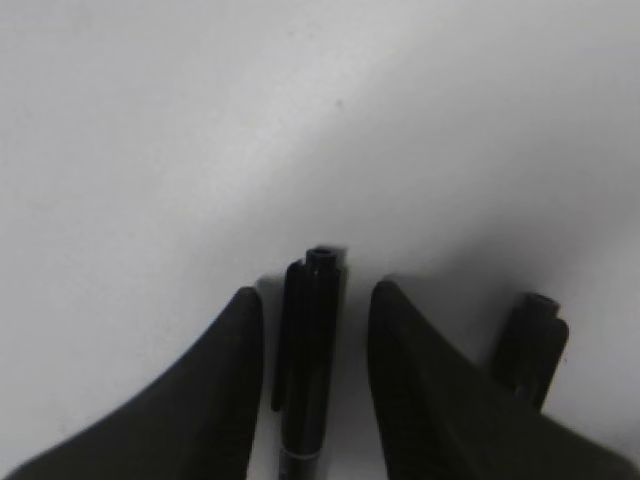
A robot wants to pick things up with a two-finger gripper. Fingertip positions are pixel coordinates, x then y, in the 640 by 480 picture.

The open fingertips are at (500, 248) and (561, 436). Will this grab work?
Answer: No

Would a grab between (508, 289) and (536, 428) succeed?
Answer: No

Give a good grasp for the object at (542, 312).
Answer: [[473, 440], [597, 238]]

